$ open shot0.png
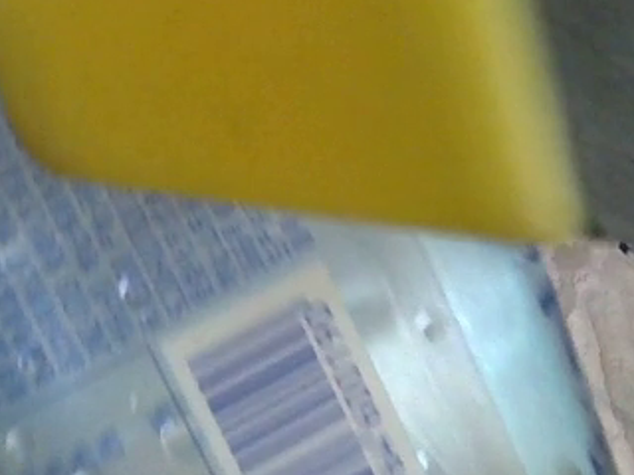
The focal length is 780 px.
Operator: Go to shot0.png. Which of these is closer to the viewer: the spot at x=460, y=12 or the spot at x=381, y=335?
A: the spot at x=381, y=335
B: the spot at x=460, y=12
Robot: B
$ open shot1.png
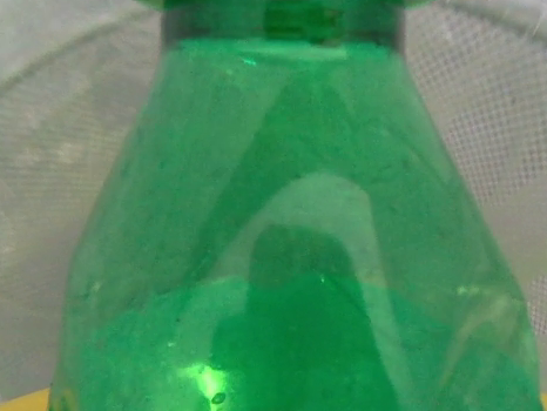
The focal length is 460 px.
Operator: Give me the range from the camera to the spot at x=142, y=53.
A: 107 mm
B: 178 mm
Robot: B
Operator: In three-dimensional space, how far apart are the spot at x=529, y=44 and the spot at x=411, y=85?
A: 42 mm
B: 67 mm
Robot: A
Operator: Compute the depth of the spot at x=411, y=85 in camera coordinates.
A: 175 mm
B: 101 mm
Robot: A
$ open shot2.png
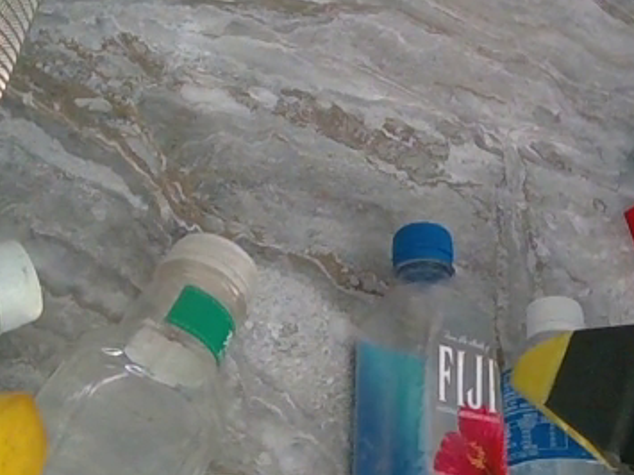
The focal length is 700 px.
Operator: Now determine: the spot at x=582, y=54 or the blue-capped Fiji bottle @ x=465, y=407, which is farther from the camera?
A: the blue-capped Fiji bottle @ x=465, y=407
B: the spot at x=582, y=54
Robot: B
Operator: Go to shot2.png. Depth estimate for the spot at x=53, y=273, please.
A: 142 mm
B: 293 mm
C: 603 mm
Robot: B
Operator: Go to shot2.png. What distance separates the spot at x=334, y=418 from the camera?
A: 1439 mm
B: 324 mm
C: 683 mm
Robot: B
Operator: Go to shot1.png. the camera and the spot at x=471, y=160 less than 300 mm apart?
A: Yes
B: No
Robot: A
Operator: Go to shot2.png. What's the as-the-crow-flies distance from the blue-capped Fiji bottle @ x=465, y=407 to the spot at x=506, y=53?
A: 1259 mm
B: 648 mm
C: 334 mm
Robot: C
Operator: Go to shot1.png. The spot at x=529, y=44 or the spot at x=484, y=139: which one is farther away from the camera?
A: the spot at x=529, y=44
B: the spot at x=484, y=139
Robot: B
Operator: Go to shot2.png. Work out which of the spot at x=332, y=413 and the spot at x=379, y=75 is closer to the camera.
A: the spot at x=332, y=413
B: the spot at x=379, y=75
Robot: A
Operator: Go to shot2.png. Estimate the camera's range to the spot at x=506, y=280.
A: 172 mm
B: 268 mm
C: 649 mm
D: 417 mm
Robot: D
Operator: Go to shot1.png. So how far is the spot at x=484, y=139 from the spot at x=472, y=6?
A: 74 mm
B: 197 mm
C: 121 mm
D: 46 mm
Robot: D
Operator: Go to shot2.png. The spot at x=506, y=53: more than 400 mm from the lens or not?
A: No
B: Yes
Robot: B
